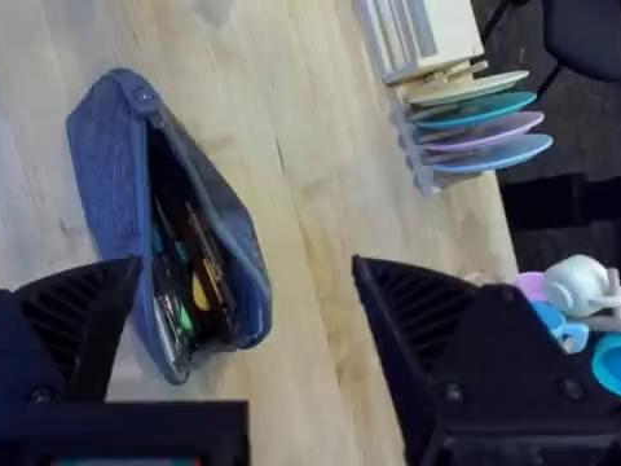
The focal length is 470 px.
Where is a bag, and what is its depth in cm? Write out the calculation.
Pixel: (166, 212)
Endpoints: (99, 79), (230, 350)
Span in pixels = √((230 − 99)² + (350 − 79)²) = 301 px
Real span ≈ 22.7 cm
Distance from the camera = focal length × real span / span in pixels = 470 × 22.7 / 301 = 35.4 cm
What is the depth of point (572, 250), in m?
2.207
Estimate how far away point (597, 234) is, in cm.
232.4
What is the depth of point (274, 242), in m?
0.452
